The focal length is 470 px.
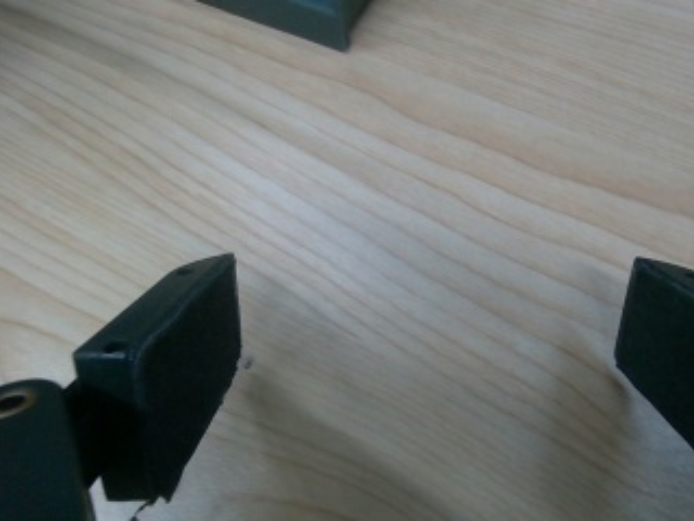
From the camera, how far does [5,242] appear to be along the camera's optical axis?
135mm

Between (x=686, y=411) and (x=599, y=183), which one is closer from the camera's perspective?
(x=686, y=411)

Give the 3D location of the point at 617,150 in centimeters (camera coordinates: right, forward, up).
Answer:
(7.8, 13.0, 3.2)

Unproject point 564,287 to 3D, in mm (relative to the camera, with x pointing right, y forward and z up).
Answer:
(53, 112, -7)

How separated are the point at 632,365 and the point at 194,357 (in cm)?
8.4

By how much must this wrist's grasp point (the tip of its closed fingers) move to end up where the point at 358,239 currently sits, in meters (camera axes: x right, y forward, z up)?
(-0.014, 0.013, 0.012)

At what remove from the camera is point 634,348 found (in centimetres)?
8.3

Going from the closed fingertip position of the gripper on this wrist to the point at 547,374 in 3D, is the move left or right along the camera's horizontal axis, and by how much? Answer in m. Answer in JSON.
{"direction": "right", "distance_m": 0.028}

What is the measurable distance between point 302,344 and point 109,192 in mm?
75

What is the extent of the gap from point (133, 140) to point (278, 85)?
0.048 metres

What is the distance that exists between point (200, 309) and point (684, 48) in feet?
0.560

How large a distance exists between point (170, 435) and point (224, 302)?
0.082 ft

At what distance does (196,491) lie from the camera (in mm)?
99

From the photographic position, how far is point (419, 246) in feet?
0.398

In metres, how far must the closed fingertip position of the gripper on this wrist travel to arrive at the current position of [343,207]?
0.033

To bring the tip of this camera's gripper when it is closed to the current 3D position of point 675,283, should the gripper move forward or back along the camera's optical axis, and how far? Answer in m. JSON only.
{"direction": "back", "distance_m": 0.038}

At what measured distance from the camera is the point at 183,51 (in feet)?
0.554

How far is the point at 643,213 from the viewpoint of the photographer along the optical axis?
119 mm

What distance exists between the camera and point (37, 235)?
0.443ft

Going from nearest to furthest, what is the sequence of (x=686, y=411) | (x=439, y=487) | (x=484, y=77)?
1. (x=686, y=411)
2. (x=439, y=487)
3. (x=484, y=77)

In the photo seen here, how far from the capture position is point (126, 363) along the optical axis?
0.206 ft

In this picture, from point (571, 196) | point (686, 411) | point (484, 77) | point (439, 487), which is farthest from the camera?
point (484, 77)

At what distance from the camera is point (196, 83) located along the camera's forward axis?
16.0 cm

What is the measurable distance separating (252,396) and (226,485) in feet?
0.060

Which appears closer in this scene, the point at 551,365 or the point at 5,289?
the point at 551,365

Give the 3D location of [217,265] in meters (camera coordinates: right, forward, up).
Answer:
(-0.023, 0.088, -0.001)

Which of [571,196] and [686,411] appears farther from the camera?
[571,196]
